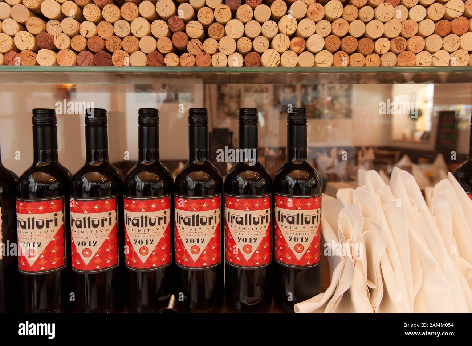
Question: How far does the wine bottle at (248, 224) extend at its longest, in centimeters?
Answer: roughly 30.4 cm

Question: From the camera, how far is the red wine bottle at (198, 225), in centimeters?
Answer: roughly 59.6 cm

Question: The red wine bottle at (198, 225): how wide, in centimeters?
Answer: roughly 6.8 cm

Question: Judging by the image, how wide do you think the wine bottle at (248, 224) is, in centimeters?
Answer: roughly 6.8 cm

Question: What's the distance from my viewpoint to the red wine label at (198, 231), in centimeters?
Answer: roughly 59.6 cm

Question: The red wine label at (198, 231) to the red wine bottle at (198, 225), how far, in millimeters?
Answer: roughly 9 mm

